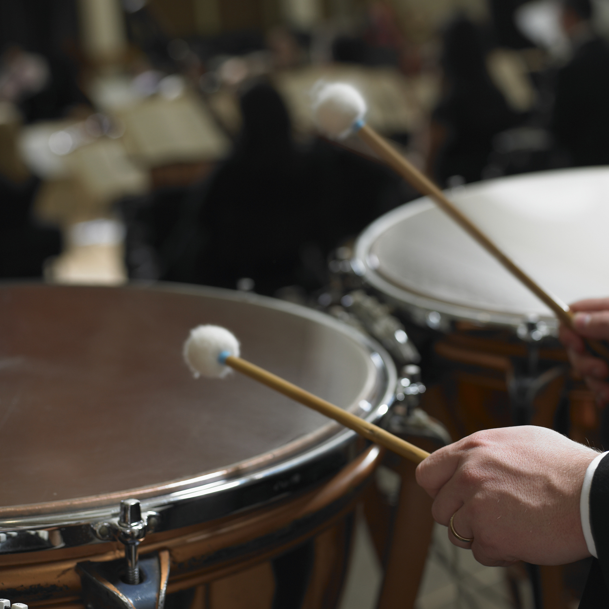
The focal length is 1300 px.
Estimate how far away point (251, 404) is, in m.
1.16
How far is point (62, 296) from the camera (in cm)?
146.6
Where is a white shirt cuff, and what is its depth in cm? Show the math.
Location: (586, 504)
Edges: (588, 552), (594, 457)
Size in pixels = sqrt((594 - 588)^2 + (552 - 457)^2) = 95 px
Physical size: about 6.7 cm
Depth = focal length * physical size / size in pixels = 1300 * 6.7 / 95 = 91.7 cm
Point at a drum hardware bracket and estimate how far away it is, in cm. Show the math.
Location: (128, 534)
Edges: (128, 499), (128, 584)
Size in pixels = 584 - 499 = 85 px
Physical size: about 6.2 cm
Depth = focal length * physical size / size in pixels = 1300 * 6.2 / 85 = 94.8 cm
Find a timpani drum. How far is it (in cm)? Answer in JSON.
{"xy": [562, 256], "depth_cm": 154.4}
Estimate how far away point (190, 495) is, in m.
0.98
